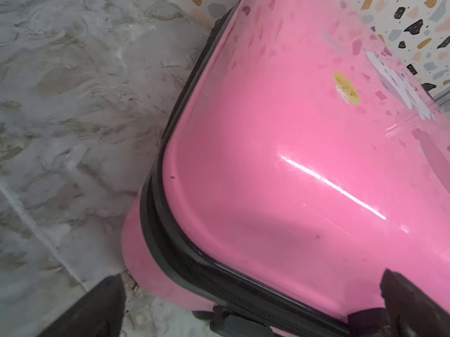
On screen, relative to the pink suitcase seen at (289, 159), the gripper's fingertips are lower.
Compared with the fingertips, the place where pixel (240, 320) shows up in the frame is lower.
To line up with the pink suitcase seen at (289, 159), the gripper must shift right.
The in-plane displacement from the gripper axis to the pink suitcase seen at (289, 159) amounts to 0.6 in to the right and 1.1 in up.
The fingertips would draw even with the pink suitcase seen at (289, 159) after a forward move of 1.5 in.
